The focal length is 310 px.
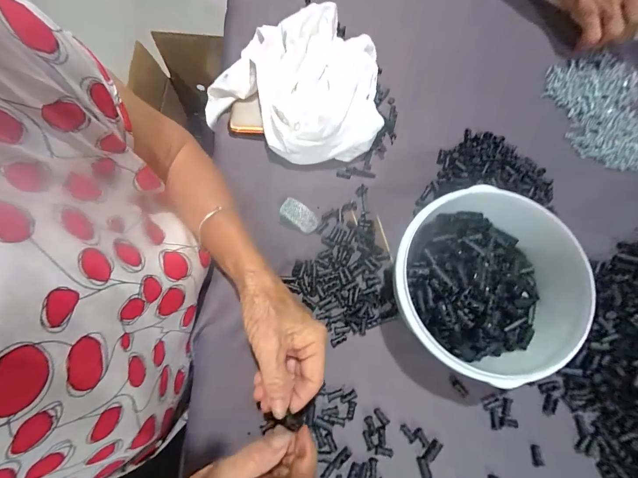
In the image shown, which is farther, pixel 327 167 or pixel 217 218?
pixel 327 167

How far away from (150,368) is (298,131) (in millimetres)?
265

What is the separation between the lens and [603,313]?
302mm

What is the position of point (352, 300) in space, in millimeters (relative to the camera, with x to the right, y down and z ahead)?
(36, 65, 330)

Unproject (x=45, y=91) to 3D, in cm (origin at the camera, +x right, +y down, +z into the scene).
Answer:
(-15.6, -8.4, 17.8)

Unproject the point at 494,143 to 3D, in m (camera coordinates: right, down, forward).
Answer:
(0.205, -0.111, 0.363)

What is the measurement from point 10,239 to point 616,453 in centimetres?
49.0

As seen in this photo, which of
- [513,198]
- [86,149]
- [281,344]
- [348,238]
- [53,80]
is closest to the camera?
[53,80]

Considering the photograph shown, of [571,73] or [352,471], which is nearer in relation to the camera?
[352,471]

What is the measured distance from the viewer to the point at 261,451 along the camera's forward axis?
0.226m

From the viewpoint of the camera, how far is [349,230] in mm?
350

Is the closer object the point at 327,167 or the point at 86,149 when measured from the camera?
the point at 86,149

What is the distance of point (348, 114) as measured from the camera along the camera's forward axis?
1.109 feet

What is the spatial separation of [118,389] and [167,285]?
0.079 metres

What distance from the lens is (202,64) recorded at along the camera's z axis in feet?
2.355

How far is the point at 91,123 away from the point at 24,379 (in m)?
0.156

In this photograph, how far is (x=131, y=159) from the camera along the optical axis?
0.802ft

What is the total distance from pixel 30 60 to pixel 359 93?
27.6cm

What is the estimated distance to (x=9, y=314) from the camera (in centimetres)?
15.0

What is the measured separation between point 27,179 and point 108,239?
2.15 inches

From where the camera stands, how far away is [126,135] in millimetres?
243

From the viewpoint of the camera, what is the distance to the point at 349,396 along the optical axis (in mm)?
308

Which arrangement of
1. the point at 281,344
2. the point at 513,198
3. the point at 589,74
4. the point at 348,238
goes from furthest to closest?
the point at 589,74 > the point at 348,238 > the point at 513,198 > the point at 281,344
